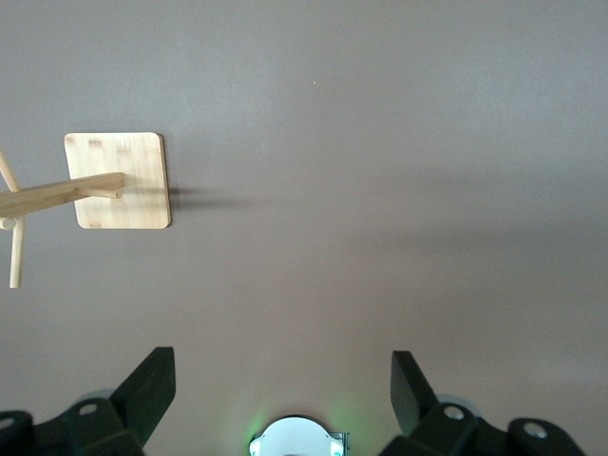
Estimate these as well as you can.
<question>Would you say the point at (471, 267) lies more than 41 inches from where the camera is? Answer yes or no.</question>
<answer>no</answer>
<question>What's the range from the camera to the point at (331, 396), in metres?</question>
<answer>0.718</answer>
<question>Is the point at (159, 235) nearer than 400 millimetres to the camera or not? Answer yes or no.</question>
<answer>no</answer>
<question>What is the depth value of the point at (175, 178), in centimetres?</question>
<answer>61.7</answer>
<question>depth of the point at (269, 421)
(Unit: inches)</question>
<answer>29.1</answer>
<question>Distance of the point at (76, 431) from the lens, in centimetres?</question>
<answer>9.4</answer>
